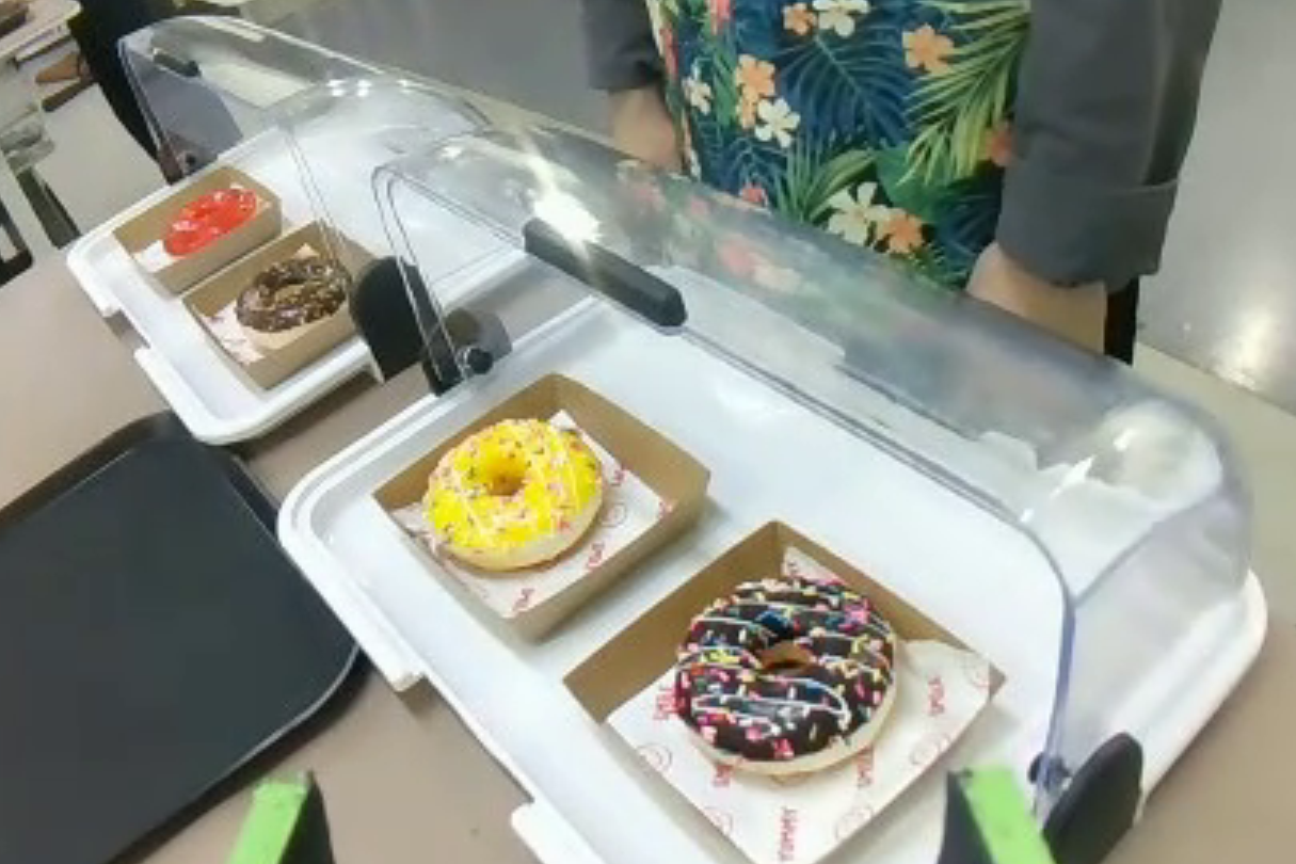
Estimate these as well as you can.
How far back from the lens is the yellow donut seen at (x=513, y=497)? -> The range from the camera to the yellow donut seen at (x=513, y=497) is 59.9 centimeters.
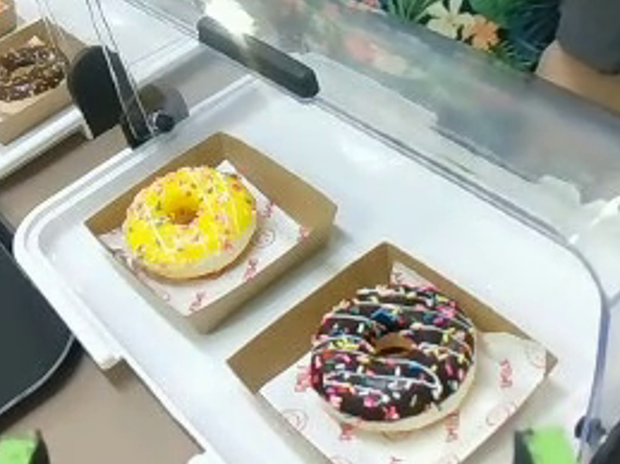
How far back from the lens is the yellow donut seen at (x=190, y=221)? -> The range from the camera to the yellow donut seen at (x=190, y=221) is 61.5 centimeters.
